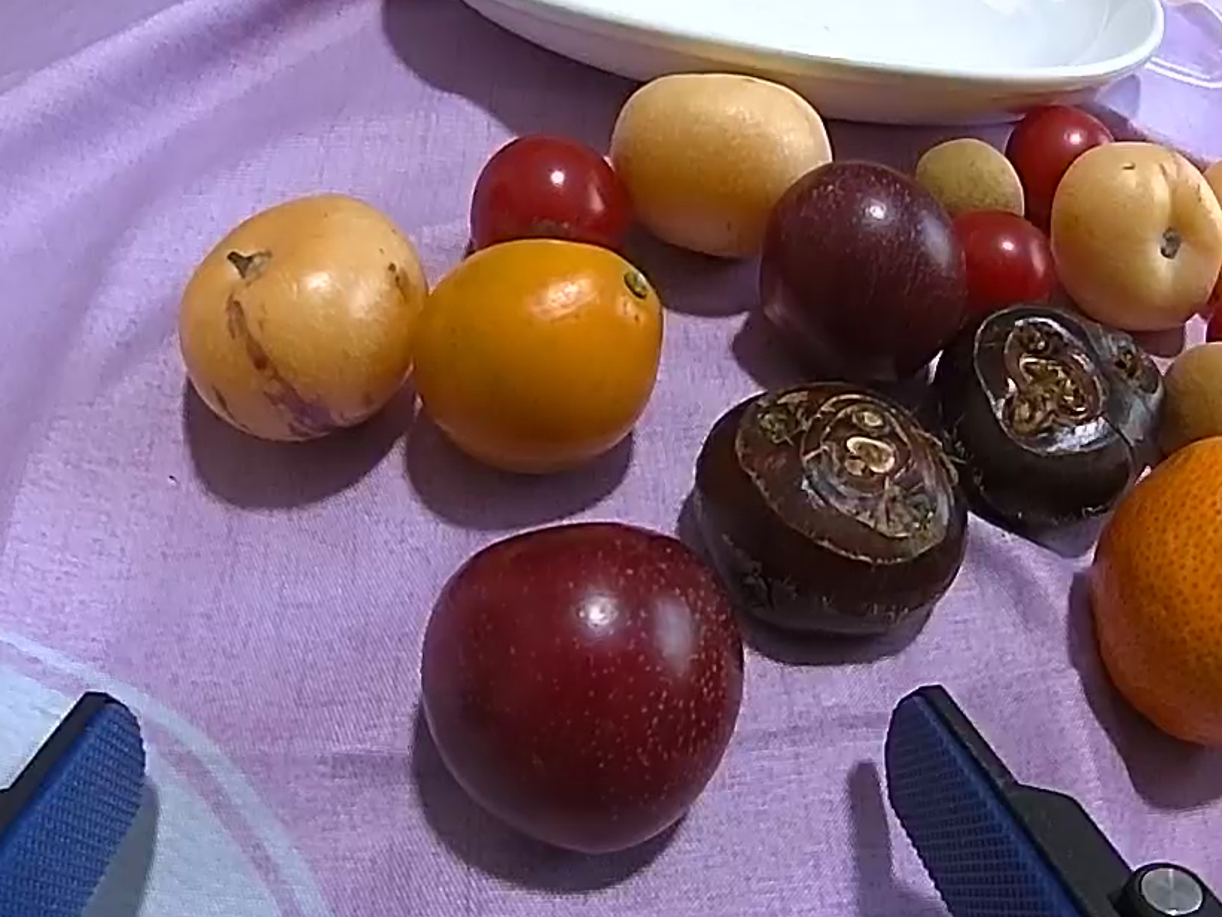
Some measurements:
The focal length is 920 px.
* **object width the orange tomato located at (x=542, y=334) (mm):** 37
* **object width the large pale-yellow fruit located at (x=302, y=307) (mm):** 41
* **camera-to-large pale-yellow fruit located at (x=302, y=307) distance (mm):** 137
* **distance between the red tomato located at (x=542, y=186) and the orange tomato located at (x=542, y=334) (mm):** 46
